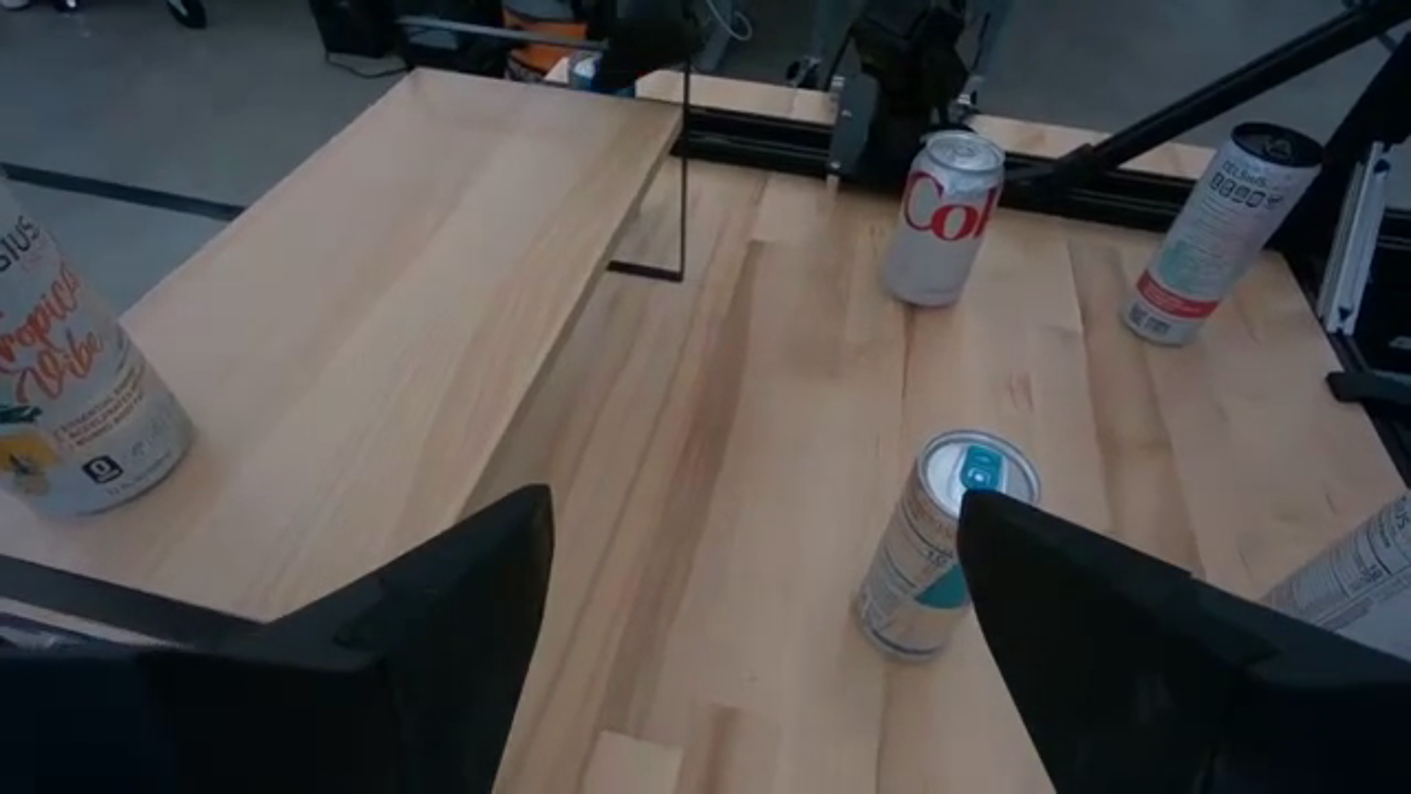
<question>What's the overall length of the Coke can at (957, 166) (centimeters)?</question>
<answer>13</answer>
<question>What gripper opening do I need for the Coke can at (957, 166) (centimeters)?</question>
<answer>6</answer>
